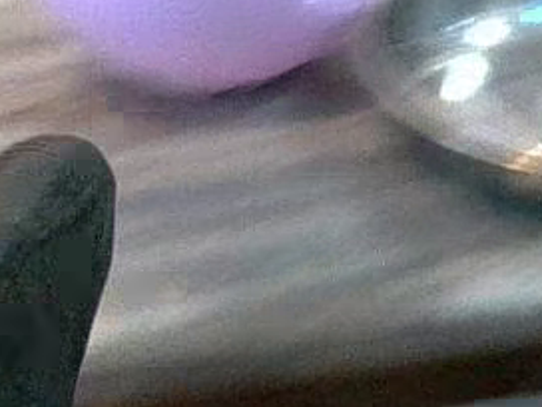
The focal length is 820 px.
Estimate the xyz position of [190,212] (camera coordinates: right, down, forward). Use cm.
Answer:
(-2.3, 0.2, 23.6)

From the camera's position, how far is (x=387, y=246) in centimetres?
22.1

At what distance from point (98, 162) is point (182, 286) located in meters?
0.118

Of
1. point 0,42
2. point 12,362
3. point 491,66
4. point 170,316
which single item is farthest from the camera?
point 0,42

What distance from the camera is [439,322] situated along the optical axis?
0.210 m

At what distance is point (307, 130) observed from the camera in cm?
26.5

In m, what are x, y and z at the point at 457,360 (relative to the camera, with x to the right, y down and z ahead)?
(0.049, 0.041, 0.215)

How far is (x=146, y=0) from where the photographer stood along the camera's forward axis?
253 millimetres

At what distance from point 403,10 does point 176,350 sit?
0.466 feet

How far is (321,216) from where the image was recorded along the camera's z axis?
0.232 metres

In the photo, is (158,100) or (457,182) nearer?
(457,182)

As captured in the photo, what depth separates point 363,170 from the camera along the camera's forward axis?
0.248 metres

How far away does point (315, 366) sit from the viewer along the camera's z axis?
0.211 m

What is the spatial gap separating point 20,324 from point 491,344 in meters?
0.164

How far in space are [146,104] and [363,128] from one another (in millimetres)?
77

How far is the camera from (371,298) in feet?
0.681

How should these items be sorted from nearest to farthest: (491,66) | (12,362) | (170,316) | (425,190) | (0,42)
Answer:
(12,362), (170,316), (425,190), (491,66), (0,42)

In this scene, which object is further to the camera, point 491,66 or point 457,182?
point 491,66

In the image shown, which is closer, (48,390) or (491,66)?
(48,390)

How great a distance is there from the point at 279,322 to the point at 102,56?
132mm

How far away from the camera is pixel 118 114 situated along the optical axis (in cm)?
28.0

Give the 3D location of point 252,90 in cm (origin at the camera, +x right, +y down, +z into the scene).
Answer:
(-0.6, -4.0, 28.6)
